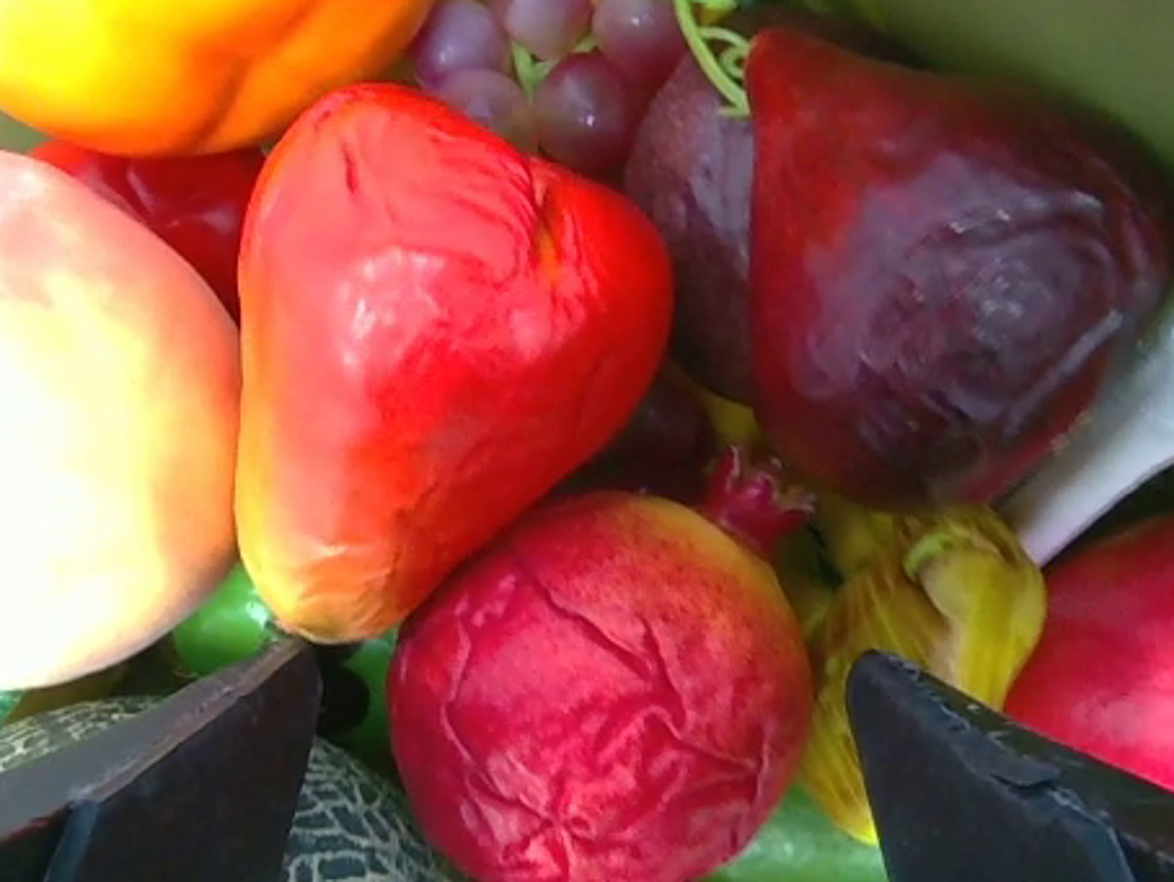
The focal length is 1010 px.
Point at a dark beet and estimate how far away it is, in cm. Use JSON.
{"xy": [942, 290], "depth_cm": 11.4}
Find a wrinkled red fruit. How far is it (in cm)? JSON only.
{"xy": [596, 699], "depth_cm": 13.1}
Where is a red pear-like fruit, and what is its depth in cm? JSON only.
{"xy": [425, 342], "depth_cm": 11.8}
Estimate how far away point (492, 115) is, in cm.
16.3
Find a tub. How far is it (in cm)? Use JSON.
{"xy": [1108, 32], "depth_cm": 11.2}
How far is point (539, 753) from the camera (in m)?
0.13
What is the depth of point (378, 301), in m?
0.12
